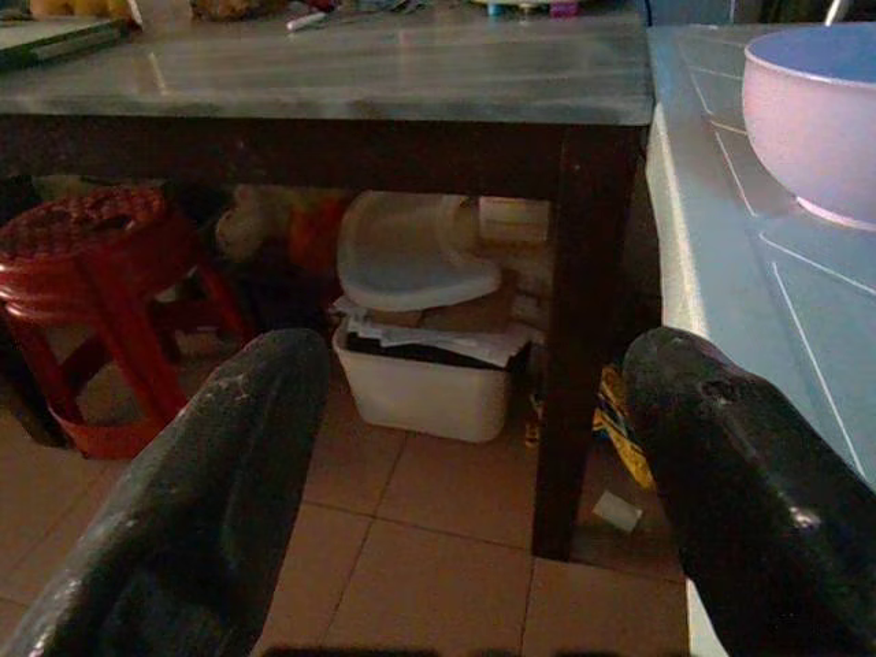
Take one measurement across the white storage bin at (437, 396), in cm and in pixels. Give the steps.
True size ≈ 28.4 cm
Edges: (344, 369), (504, 417)
Size in the image = √((504 − 344)² + (417 − 369)²) = 167 px
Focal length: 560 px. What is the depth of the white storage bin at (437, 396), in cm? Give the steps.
Distance = focal length × true size ÷ size in the image = 560 × 28.4 ÷ 167 = 95.2 cm
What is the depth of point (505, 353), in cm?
84.2
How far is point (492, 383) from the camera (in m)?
0.881
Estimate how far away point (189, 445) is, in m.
0.063
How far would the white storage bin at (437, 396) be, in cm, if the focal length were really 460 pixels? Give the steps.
Distance = focal length × true size ÷ size in the image = 460 × 28.4 ÷ 167 = 78.2 cm
